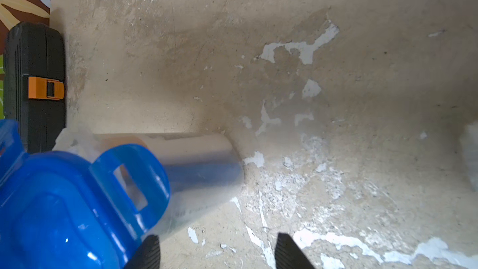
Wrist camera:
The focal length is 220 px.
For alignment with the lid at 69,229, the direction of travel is left.
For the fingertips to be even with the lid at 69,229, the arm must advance 6 millimetres.
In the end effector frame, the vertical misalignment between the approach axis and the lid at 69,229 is 3 millimetres up.
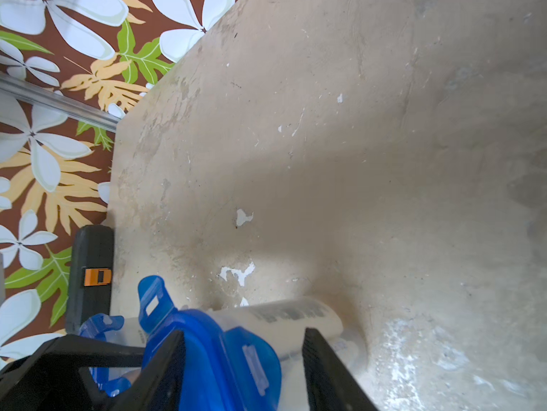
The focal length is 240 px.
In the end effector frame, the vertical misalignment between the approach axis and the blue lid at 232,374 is 11 millimetres down.
